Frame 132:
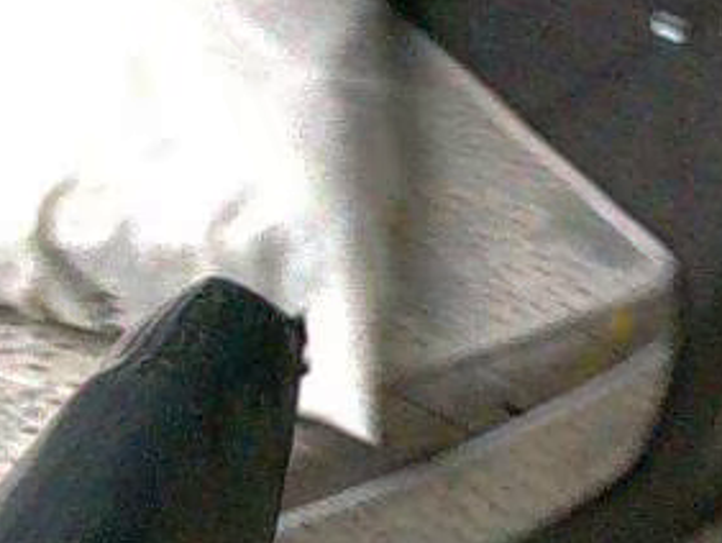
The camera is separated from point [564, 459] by 78.7 centimeters.
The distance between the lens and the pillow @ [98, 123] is 60.8 centimeters.
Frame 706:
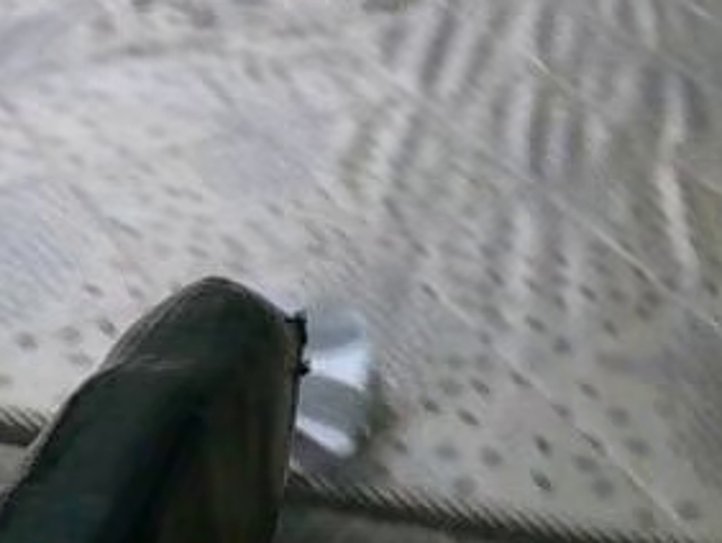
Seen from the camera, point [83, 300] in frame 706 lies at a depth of 43.5 centimeters.
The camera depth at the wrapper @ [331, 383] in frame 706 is 36.4 centimeters.
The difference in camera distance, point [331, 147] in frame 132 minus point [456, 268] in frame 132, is -12.6 centimeters.
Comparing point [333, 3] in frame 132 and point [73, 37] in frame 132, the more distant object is point [333, 3] in frame 132.
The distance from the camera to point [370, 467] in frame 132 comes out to 66.9 centimeters.
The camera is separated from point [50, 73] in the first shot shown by 62.5 centimeters.
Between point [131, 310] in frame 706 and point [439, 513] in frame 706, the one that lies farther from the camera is point [131, 310] in frame 706.
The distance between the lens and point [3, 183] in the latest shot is 49.5 centimeters.
